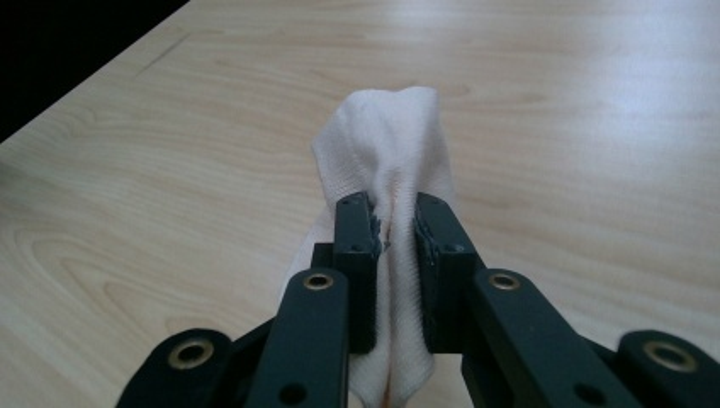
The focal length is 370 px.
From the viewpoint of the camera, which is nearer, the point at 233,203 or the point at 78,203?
the point at 233,203

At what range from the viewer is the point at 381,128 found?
12.5 centimetres

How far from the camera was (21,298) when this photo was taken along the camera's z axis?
23.3 centimetres

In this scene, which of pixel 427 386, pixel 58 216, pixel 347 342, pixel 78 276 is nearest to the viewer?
pixel 347 342

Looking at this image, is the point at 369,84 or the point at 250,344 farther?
the point at 369,84

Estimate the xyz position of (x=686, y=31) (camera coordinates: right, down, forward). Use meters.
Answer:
(0.225, -0.118, 0.252)

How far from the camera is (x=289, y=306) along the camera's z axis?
6.4 centimetres

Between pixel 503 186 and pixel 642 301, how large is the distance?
0.083m

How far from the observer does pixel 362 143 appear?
0.123 metres

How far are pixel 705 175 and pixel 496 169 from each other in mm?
99

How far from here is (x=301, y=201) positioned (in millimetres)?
232

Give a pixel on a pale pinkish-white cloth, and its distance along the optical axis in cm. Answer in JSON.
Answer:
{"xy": [386, 153], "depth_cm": 11.6}

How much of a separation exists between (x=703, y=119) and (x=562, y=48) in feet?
0.336

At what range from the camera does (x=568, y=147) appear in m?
0.213

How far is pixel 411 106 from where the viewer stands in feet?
0.445

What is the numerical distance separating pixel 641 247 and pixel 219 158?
263 mm

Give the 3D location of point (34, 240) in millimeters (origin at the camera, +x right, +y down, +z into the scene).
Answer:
(-235, 27, 265)

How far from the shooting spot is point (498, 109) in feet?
0.802
